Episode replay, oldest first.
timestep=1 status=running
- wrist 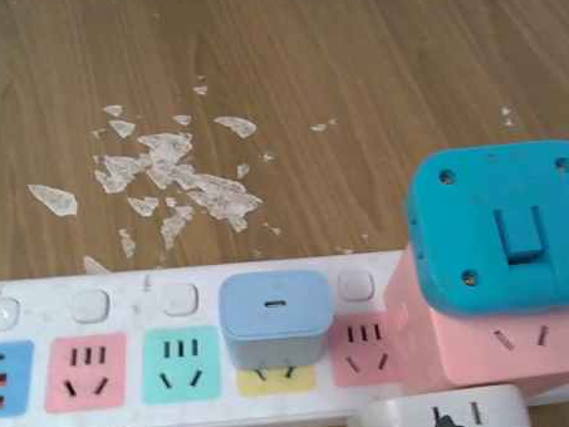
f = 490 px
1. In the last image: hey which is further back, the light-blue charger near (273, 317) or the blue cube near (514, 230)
The light-blue charger
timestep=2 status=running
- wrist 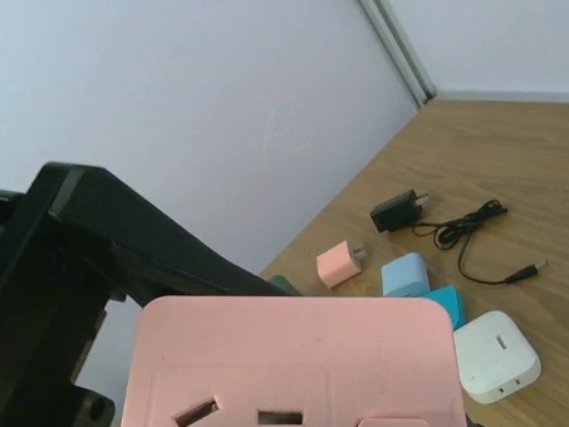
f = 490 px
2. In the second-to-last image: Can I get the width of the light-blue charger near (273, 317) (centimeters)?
4.2 centimetres
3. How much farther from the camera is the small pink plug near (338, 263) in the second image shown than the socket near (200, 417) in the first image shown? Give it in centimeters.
33.9 centimetres
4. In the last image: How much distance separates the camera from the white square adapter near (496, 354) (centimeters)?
36.5 centimetres
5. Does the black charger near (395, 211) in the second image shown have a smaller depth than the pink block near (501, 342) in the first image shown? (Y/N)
N
